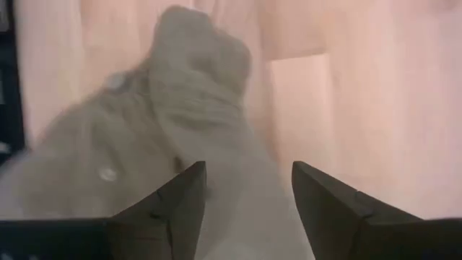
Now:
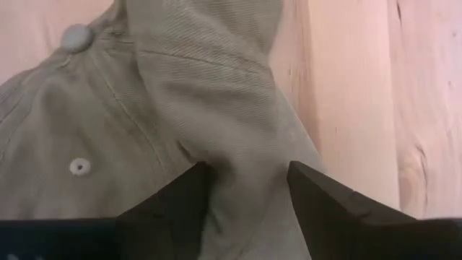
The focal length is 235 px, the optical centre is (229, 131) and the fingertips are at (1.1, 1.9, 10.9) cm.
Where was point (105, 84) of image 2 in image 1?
[133, 116]
